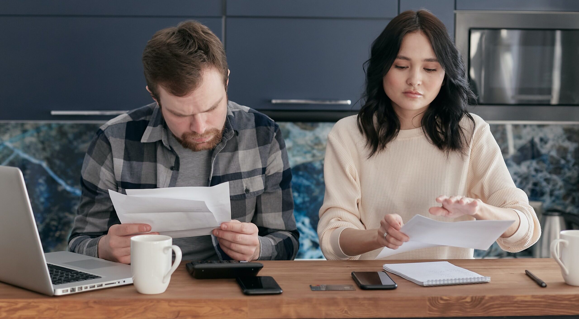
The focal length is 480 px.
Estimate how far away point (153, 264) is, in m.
0.872
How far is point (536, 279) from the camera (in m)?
0.978
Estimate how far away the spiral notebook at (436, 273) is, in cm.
100.9
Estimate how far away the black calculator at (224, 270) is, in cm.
97.6
